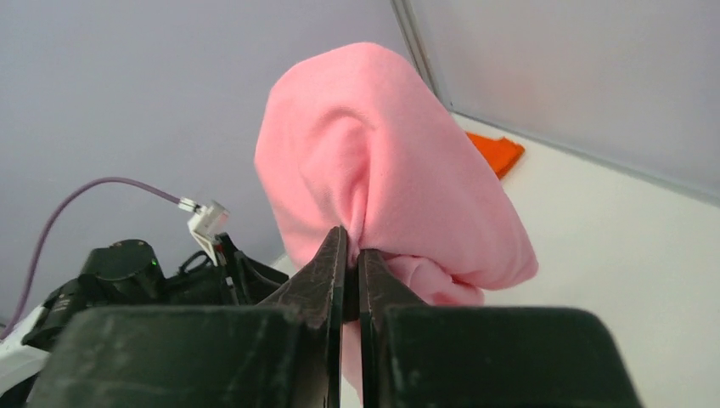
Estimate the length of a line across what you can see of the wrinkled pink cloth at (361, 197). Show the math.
Physical size ~ 9.4 cm
Endpoints: (283, 239), (469, 141)
Size in the image = sqrt((469 - 283)**2 + (239 - 141)**2) = 210 px
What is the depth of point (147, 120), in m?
0.668
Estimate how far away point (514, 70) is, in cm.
69.7
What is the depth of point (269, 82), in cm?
75.4
